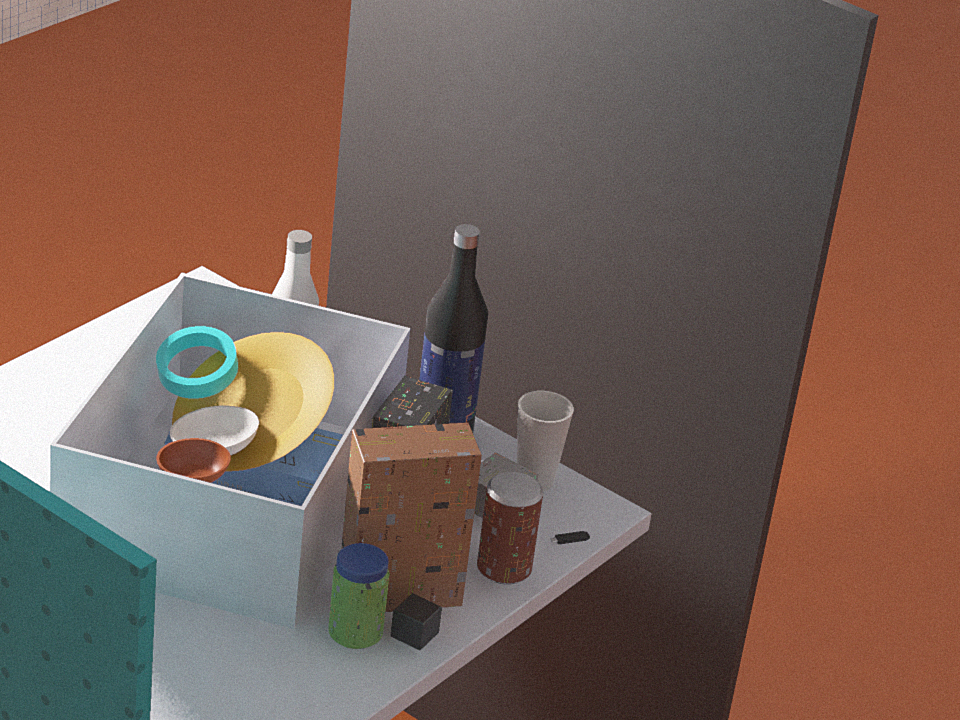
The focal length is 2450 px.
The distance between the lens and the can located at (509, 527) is 2.83 metres.
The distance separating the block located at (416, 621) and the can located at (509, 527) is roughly 0.17 metres.
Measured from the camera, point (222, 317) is 3.07 metres away.
